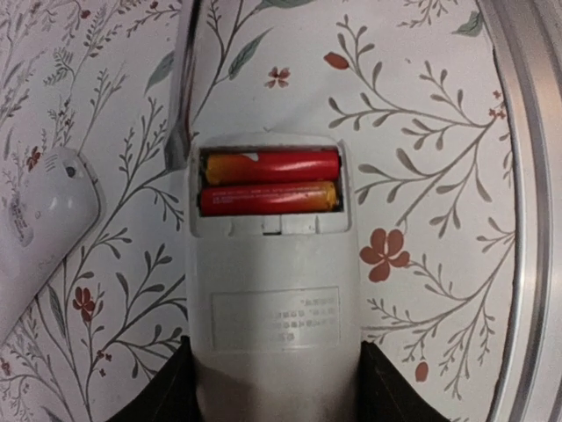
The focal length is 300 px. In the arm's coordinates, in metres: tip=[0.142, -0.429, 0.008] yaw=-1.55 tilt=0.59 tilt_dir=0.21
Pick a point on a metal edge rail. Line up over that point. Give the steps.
Metal edge rail: at (527, 220)
Where the gripper would land: (279, 358)
Offset right in the picture ≈ 0.102 m
Offset up in the picture ≈ 0.045 m
Picture right, in the arm's axes = (cos(yaw), sin(yaw)) = (cos(-1.55), sin(-1.55)) = (0.021, -1.000)
Picture up, in the arm's axes = (-sin(yaw), cos(yaw)) = (1.000, 0.021)
Move = offset right × picture right + offset up × picture up = 0.102 × (0.021, -1.000) + 0.045 × (1.000, 0.021) = (0.047, -0.101) m
New position = tip + move = (0.142, -0.429) + (0.047, -0.101) = (0.189, -0.530) m
Length of the move = √(0.047² + (-0.101)²) = 0.111 m
Already lined up (within 0.02 m)? 0.111 ≥ 0.02, so no
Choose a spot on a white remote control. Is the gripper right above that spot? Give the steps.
White remote control: at (272, 290)
Where the gripper would land: (279, 358)
Offset right in the picture ≈ 0.000 m
Offset up in the picture ≈ 0.026 m
Picture right, in the arm's axes = (cos(yaw), sin(yaw)) = (cos(-1.55), sin(-1.55)) = (0.021, -1.000)
Picture up, in the arm's axes = (-sin(yaw), cos(yaw)) = (1.000, 0.021)
Move = offset right × picture right + offset up × picture up = 0.000 × (0.021, -1.000) + 0.026 × (1.000, 0.021) = (0.026, 0.001) m
New position = tip + move = (0.142, -0.429) + (0.026, 0.001) = (0.168, -0.428) m
Length of the move = √(0.026² + 0.001²) = 0.026 m
Lined up (within 0.02 m)? 0.026 ≥ 0.02, so no
